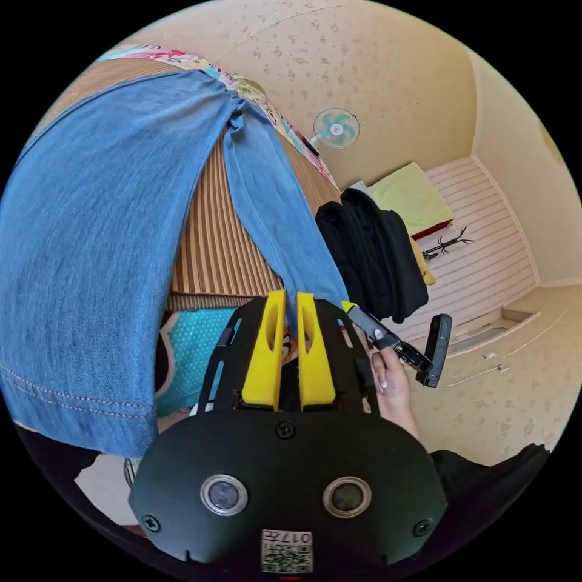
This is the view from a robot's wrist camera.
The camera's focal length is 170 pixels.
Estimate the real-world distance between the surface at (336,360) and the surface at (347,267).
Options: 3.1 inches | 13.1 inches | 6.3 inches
13.1 inches
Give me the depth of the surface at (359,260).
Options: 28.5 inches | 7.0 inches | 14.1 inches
14.1 inches
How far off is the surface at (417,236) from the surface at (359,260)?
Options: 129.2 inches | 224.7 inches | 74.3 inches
74.3 inches
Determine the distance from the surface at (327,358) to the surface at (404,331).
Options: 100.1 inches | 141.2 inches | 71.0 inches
100.1 inches
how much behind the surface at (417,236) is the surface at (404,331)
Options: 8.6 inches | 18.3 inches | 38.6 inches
18.3 inches
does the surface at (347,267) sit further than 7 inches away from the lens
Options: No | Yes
Yes
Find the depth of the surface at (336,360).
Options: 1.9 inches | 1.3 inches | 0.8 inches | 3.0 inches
3.0 inches
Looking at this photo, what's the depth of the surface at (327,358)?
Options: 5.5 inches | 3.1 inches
3.1 inches
